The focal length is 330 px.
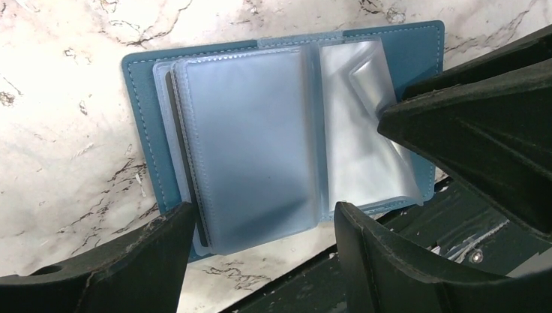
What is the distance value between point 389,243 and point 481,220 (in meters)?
0.198

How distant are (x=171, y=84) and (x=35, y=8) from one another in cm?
5.3

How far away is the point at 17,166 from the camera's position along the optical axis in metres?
0.134

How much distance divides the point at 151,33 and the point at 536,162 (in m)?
0.154

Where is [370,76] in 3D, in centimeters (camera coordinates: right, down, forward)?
(4.6, -3.8, 15.6)

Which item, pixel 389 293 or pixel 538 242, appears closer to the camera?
pixel 389 293

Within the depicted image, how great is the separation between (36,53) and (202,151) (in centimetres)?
7.2

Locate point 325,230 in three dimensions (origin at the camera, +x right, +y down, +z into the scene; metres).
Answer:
(0.030, 0.045, 0.198)

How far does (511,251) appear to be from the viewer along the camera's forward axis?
0.266 metres

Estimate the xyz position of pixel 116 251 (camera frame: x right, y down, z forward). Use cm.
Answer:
(-4.3, 2.6, 8.8)

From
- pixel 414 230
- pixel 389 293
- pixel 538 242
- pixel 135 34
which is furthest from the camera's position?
pixel 538 242

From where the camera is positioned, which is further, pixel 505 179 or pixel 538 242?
pixel 538 242

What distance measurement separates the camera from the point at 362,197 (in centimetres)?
18.1

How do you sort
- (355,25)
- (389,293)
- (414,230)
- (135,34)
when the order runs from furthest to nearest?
(414,230), (355,25), (135,34), (389,293)

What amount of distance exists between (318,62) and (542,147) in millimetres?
94

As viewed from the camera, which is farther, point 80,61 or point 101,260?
point 80,61

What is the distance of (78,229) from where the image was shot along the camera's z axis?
0.149 metres

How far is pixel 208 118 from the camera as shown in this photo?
139 millimetres

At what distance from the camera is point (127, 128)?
0.472 ft

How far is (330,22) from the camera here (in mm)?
161

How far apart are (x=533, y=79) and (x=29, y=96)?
0.592 ft

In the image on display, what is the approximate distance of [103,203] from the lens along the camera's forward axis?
149 mm

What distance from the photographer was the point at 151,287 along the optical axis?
3.75 inches
